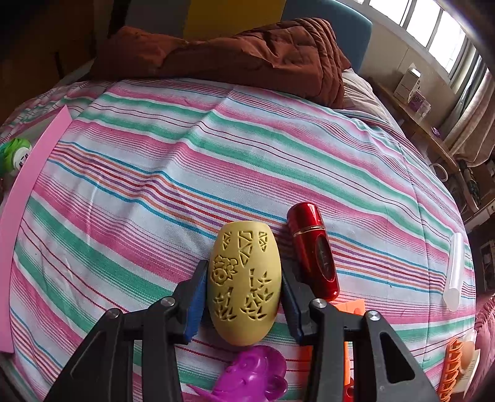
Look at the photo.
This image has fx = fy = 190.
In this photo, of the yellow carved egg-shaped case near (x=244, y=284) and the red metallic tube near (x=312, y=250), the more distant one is the red metallic tube.
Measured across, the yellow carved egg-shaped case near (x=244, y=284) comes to 4.1 cm.
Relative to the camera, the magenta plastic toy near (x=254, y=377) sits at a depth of 6.5 cm.
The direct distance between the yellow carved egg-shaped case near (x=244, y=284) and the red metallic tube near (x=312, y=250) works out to 5.1 cm.
